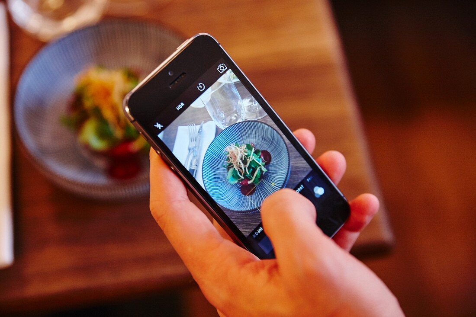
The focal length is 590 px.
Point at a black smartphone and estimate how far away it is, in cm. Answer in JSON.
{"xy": [228, 142], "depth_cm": 28.6}
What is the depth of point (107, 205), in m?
0.358
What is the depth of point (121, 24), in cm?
38.4
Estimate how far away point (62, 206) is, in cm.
35.7
